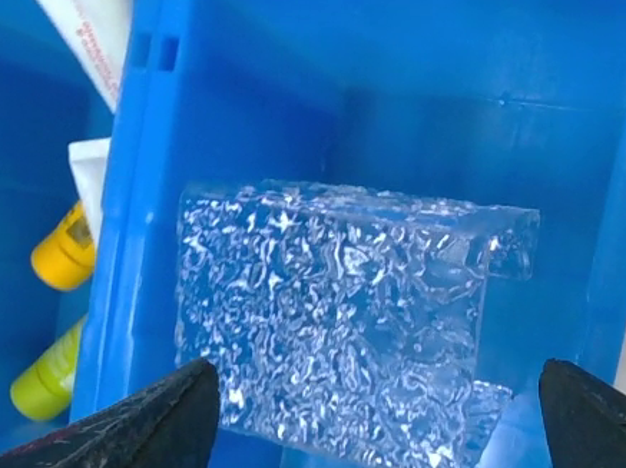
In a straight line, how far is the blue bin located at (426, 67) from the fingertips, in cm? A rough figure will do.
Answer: 14
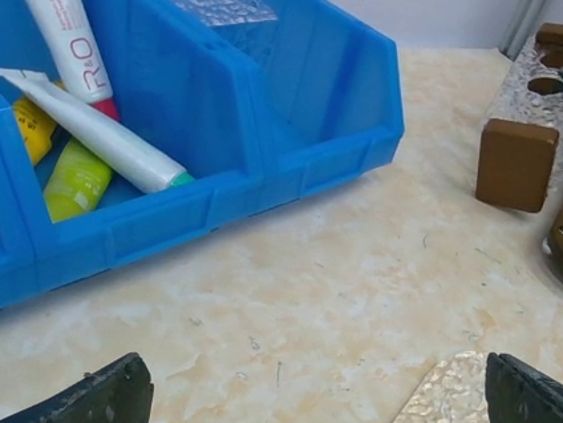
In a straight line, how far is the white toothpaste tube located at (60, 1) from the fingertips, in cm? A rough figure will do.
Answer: 38
